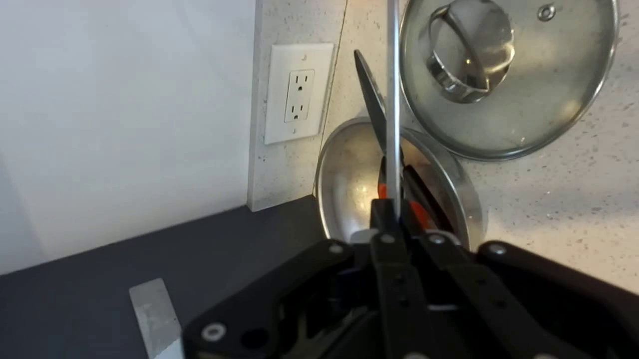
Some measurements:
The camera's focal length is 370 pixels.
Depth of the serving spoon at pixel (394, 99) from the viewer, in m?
About 0.153 m.

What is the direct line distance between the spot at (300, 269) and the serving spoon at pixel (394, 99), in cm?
It's about 8.4 cm.

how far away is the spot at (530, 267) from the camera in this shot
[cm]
Roughly 11.0 cm from the viewpoint.

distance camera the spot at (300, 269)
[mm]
That's 107 mm.

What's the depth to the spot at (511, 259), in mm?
I'd say 114 mm.

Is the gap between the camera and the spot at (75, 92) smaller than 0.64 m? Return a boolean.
true

